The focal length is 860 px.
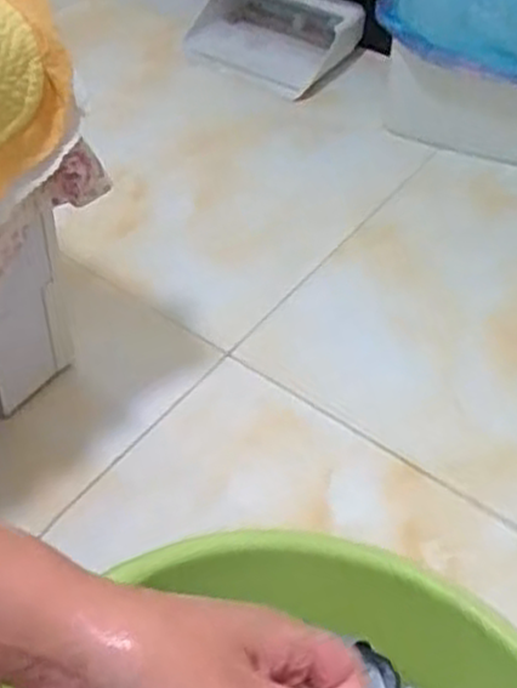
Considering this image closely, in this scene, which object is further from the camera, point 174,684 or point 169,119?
point 169,119

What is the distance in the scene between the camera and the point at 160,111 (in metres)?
1.448

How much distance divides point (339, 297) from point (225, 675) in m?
0.850

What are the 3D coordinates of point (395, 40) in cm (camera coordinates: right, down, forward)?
(20.2, -45.2, 127.6)

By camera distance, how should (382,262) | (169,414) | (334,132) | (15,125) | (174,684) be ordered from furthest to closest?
(334,132) → (382,262) → (169,414) → (15,125) → (174,684)

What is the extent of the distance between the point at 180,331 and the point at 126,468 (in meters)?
0.235

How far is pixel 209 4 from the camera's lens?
5.152 ft

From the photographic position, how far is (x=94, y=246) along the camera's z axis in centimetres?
117.0

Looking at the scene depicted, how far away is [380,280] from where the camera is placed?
1.155 meters

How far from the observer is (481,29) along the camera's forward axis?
4.020 ft

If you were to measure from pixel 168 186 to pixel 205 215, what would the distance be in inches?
2.87

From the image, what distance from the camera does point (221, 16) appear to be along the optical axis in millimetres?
1579

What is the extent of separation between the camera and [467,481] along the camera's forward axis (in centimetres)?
94.4

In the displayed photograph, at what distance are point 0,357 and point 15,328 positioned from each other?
0.043m

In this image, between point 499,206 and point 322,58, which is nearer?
point 499,206

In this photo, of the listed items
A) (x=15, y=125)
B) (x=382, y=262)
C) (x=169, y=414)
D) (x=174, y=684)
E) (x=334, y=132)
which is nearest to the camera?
(x=174, y=684)

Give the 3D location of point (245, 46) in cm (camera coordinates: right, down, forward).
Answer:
(-2.3, -53.8, 152.9)

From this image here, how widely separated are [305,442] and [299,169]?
1.691ft

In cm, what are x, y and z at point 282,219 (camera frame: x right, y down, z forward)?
(3.3, -17.9, 122.7)

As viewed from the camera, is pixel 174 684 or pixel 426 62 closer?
pixel 174 684

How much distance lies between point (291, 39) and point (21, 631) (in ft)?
4.527

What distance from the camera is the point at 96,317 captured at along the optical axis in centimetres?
110.1

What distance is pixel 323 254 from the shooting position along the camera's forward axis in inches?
46.75
